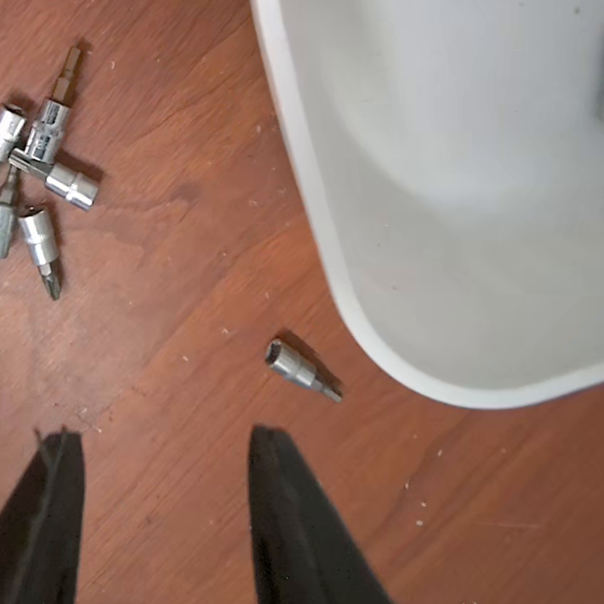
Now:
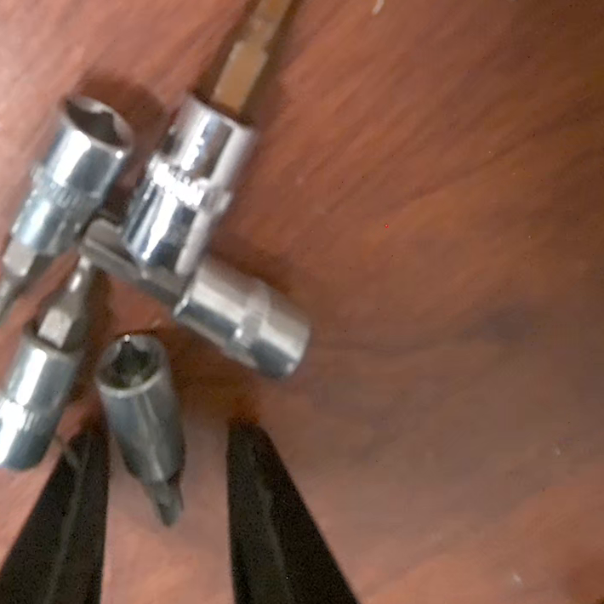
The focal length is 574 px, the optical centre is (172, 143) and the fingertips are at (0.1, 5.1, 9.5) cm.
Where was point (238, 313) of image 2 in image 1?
[70, 186]
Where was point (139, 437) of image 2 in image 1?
[36, 244]
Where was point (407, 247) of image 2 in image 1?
[141, 159]
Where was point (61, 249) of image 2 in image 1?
[3, 159]
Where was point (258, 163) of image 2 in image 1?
[74, 124]
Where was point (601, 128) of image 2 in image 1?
[202, 106]
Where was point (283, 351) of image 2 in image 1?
[87, 201]
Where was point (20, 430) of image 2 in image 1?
out of view
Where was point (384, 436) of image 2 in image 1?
[148, 252]
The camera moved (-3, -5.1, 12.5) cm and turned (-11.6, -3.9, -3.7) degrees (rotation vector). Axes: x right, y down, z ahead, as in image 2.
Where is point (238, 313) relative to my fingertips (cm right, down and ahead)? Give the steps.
Same point in image 1: (70, 186)
Lens distortion: small
With the camera's turn undone = (70, 186) rotated by (11.6, 3.9, 3.7) degrees = (111, 64)
Shift in y = 64 - 313 = -249 px
Pixels from centre = 64 - 143 = -79 px
Depth = (focal length × move down - pixels from centre × move ahead) / shift = (574 × (-5.1) - (-79) × 12.5) / (-249) = (-2927.4 - (-987.5)) / (-249) = -1939.9 / (-249) = 7.8 cm
Right of the camera = (x - centre x) × depth / focal length = (238 - 172) × 7.8 / 574 = 0.9 cm
Down from the camera = (y - centre y) × depth / focal length = (313 - 143) × 7.8 / 574 = 2.3 cm
Offset = (right, down, depth) - fingertips = (0.9, 2.3, 7.8) - (0.1, 5.1, 9.5) = (0.8, -2.8, -1.7) cm
Between the fingers? no
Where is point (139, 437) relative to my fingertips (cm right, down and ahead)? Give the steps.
Same point in image 1: (36, 244)
Lens distortion: small
With the camera's turn undone = (36, 244) rotated by (11.6, 3.9, 3.7) degrees = (76, 119)
Shift in y = 119 - 437 = -318 px
Pixels from centre = 119 - 143 = -24 px
Depth = (focal length × move down - pixels from centre × move ahead) / shift = (574 × (-5.1) - (-24) × 12.5) / (-318) = (-2927.4 - (-300)) / (-318) = -2627.4 / (-318) = 8.3 cm
Right of the camera ≈ -0.5 cm
Down from the camera ≈ 4.0 cm
Offset = (right, down, depth) - fingertips = (-0.5, 4.0, 8.3) - (0.1, 5.1, 9.5) = (-0.6, -1.1, -1.2) cm
Between the fingers? maybe
